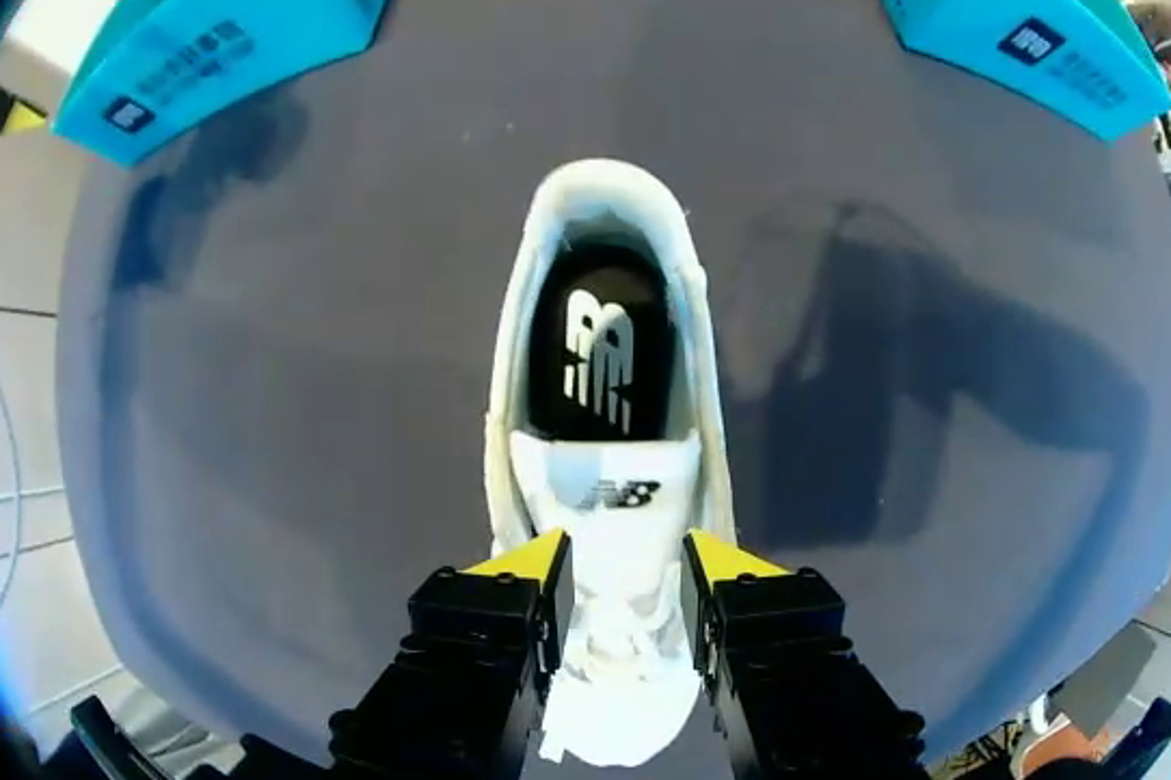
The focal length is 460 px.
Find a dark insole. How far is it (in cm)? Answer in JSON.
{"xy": [601, 364], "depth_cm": 19.3}
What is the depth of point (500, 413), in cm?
14.1
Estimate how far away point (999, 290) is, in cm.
24.4
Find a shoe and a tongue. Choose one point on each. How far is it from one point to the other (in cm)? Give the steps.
Shoe: pixel (606, 450), depth ≈ 13.6 cm
Tongue: pixel (621, 498), depth ≈ 13.3 cm
Gap across the image ≈ 1.5 cm
Depth gap = 13.6 − 13.3 = 0.3 cm
Total distance = √(gap across the image² + depth gap²) = √(1.5² + 0.3²) = 1.5 cm
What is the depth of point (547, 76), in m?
0.24
